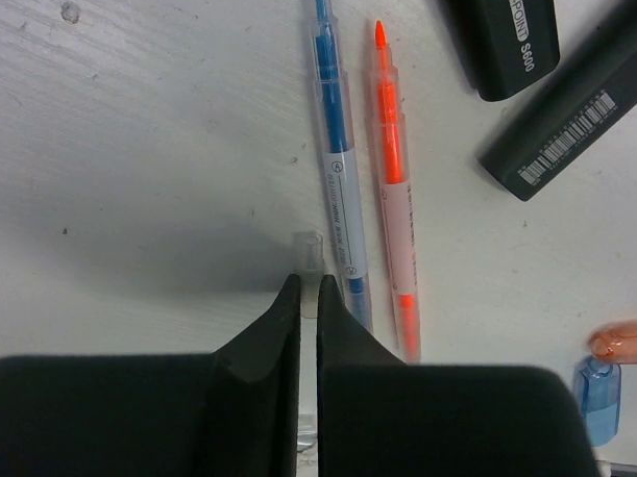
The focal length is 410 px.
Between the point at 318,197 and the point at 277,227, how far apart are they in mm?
17

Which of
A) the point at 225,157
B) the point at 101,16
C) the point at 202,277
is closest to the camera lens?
the point at 101,16

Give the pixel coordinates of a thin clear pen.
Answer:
(307, 251)

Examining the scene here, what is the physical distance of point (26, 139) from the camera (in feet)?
0.35

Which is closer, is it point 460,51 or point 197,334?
point 460,51

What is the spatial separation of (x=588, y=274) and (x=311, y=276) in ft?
0.41

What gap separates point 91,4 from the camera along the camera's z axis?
3.73 inches

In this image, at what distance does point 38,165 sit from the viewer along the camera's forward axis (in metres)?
0.11

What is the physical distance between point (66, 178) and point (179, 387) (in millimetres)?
99

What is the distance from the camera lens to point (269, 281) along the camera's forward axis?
14.8 centimetres

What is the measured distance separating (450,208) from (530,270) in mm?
55

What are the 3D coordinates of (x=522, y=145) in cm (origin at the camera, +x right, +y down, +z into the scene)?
(6.4, -2.9, 12.4)

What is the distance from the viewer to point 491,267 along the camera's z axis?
16.3cm

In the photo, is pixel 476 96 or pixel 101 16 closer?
pixel 101 16

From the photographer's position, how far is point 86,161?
0.11 m

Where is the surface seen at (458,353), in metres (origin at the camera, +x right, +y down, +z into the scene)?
(0.066, 0.055, 0.191)

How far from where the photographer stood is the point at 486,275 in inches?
6.49

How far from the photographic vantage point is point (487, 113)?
12.5 cm
